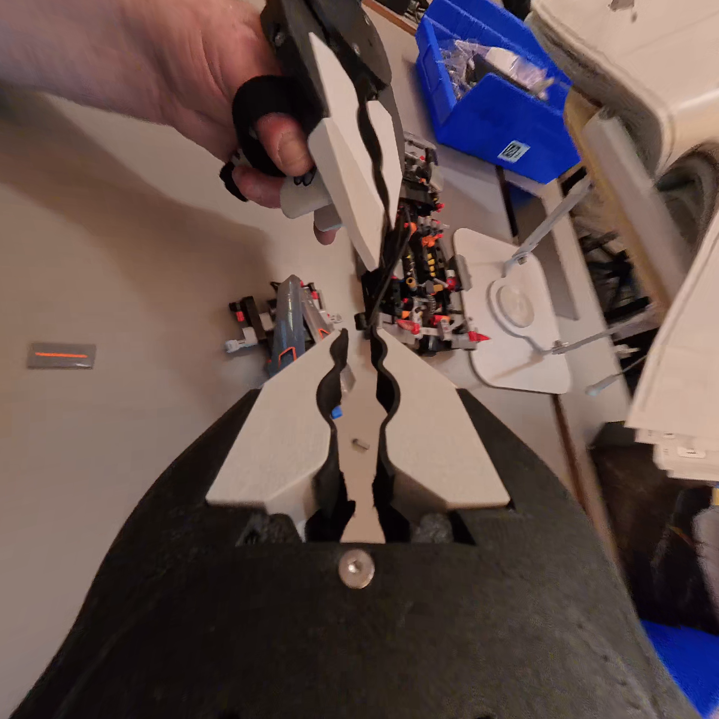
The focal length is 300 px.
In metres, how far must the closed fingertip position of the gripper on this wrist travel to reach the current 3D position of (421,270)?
0.19

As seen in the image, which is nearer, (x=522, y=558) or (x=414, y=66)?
(x=522, y=558)

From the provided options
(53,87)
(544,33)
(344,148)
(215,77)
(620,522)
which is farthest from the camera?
(620,522)

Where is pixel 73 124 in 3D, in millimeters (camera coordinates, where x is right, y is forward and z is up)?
(-234, 247, 192)

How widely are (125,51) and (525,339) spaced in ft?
1.45

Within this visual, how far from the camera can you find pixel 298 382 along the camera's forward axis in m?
0.10

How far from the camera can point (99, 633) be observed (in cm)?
4.5

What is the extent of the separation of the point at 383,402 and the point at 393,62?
24.70 inches

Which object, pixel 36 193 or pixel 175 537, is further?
pixel 36 193

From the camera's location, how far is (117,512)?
184mm

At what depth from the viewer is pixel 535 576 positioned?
5.1cm

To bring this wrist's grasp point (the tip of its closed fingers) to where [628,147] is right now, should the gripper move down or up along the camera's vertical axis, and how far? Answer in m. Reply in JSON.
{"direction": "up", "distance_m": 0.156}

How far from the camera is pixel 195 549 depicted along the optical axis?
55 millimetres

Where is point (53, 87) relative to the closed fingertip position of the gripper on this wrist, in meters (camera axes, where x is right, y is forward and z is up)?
(-0.202, 0.046, 0.164)

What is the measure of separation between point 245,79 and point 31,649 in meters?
0.30

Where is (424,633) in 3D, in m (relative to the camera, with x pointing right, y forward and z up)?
(0.009, 0.043, -0.039)

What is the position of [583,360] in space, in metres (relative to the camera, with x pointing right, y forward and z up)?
(0.326, 0.439, -0.002)

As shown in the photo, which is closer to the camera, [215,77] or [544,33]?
[215,77]

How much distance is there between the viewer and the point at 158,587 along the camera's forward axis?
0.164ft

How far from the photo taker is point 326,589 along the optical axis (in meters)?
0.05

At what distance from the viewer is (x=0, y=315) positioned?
191 mm

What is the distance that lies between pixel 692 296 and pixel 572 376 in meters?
0.25

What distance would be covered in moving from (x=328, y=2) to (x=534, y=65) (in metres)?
0.61

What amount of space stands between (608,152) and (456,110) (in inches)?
9.73

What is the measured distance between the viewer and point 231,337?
9.69 inches

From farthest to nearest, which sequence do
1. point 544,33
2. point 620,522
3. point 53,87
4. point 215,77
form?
point 620,522, point 544,33, point 53,87, point 215,77

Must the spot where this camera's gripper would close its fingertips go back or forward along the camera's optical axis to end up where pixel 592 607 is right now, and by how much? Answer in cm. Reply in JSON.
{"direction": "back", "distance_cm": 10.4}
